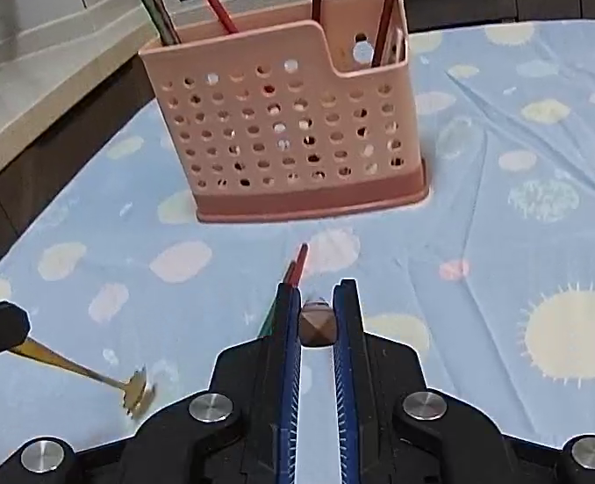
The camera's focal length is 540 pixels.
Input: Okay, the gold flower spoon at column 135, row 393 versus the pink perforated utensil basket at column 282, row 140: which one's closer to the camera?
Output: The gold flower spoon
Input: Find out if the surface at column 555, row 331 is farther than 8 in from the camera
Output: Yes
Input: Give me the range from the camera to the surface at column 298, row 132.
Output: 36.9 cm
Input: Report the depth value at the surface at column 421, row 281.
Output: 32.6 cm
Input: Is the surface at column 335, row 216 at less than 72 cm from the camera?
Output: Yes
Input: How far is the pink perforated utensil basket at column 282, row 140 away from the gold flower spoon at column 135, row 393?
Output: 19.6 cm
